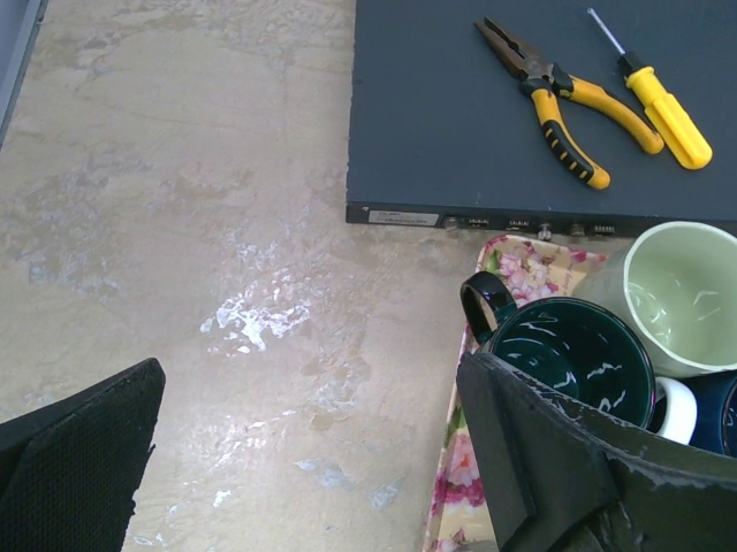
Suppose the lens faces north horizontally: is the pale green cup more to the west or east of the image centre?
east
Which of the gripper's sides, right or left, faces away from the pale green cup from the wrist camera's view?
left
